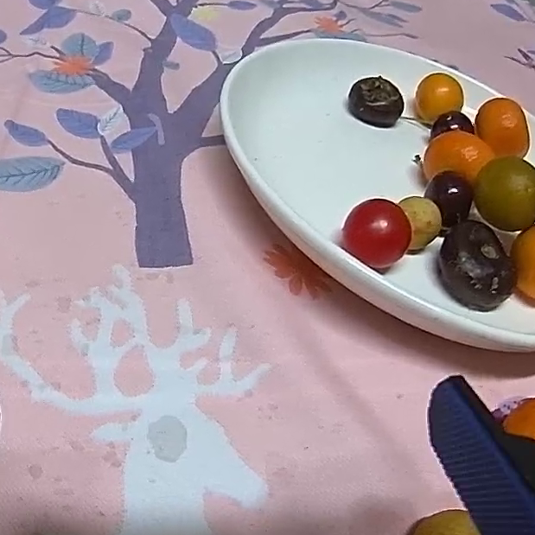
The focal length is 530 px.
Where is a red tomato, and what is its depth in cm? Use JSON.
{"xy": [375, 226], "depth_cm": 21.6}
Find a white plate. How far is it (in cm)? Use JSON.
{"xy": [308, 161], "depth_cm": 28.5}
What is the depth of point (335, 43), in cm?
34.5
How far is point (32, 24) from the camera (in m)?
0.365
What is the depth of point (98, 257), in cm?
22.2
